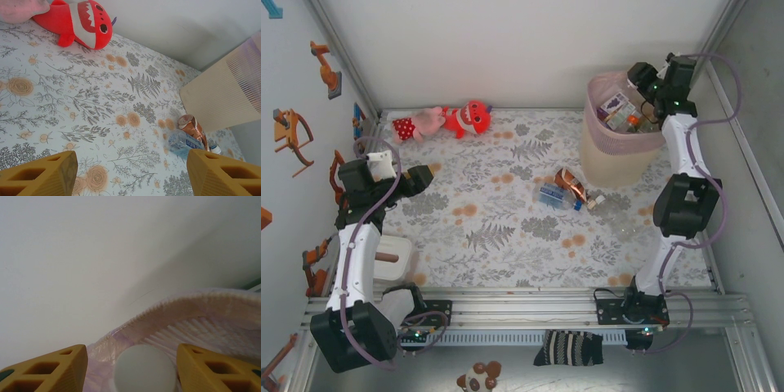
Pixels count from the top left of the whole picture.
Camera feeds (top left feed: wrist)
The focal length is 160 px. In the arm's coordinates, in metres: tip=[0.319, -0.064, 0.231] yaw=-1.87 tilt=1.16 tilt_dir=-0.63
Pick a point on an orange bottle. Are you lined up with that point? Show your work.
Orange bottle: pixel (192, 125)
Where the gripper would land, going straight down: (46, 189)
Gap right in the picture ≈ 0.351 m
Gap up in the picture ≈ 0.177 m
Picture right, in the arm's axes = (cos(yaw), sin(yaw)) = (cos(-1.87), sin(-1.87)) = (-0.295, -0.956)
Picture up, in the arm's axes = (-sin(yaw), cos(yaw)) = (0.956, -0.295)
Move = gap right × picture right + gap up × picture up = 0.351 × (-0.295, -0.956) + 0.177 × (0.956, -0.295) = (0.066, -0.388) m
Goal = tip + move = (0.319, -0.064) + (0.066, -0.388) = (0.385, -0.452) m
Distance to move = √(0.066² + (-0.388)²) = 0.394 m
Lined up (within 0.02 m)? 0.394 ≥ 0.02, so no
